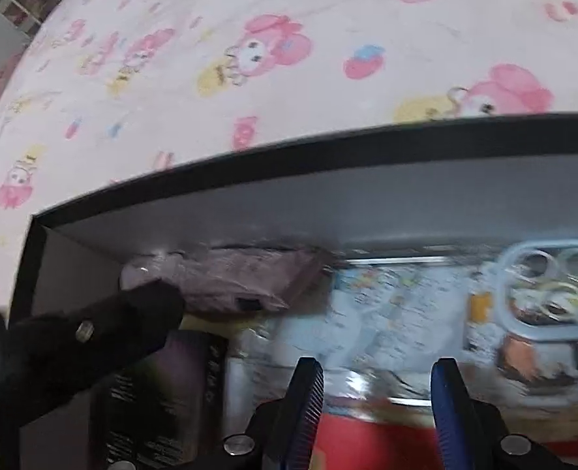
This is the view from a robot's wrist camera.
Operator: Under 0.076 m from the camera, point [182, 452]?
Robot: nope
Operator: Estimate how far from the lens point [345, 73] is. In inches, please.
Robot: approx. 9.9 in
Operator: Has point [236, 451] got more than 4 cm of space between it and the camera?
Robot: yep
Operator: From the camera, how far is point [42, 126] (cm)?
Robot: approx. 48.7 cm
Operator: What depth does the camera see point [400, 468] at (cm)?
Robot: approx. 12.0 cm
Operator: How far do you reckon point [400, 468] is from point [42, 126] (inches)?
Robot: approx. 23.4 in
